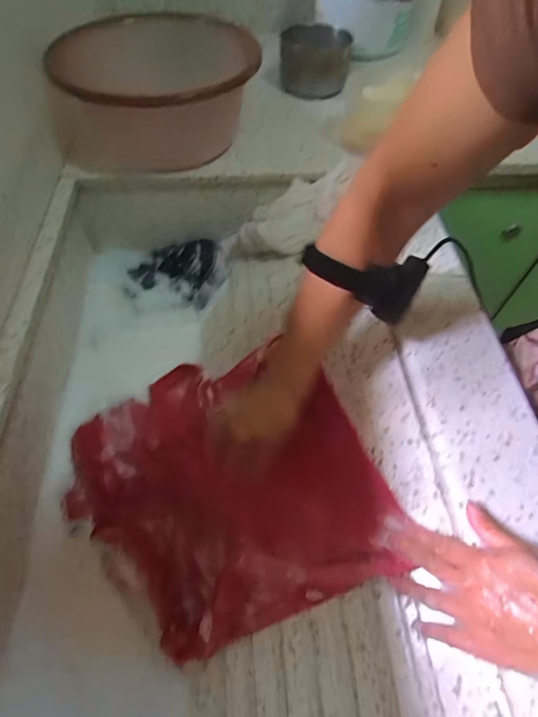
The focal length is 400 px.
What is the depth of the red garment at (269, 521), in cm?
48.5
